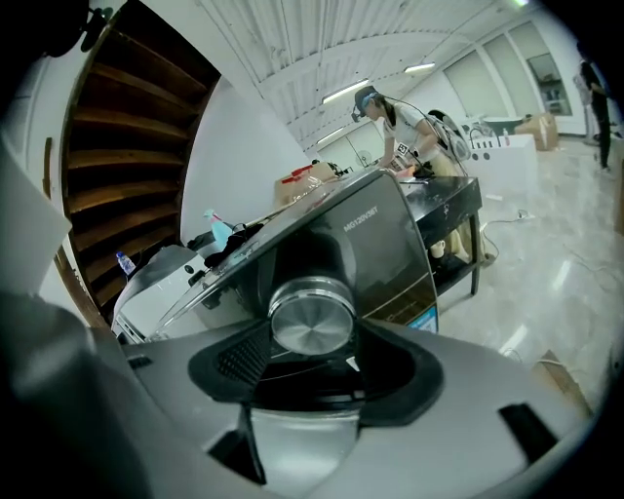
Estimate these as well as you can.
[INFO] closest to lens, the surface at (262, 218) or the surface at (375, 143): The surface at (262, 218)
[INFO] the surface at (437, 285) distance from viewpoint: 680 mm
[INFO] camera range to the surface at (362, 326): 81 mm
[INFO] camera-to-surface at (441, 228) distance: 484 mm
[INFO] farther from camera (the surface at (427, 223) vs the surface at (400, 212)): The surface at (427, 223)
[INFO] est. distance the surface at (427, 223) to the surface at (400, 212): 554 mm
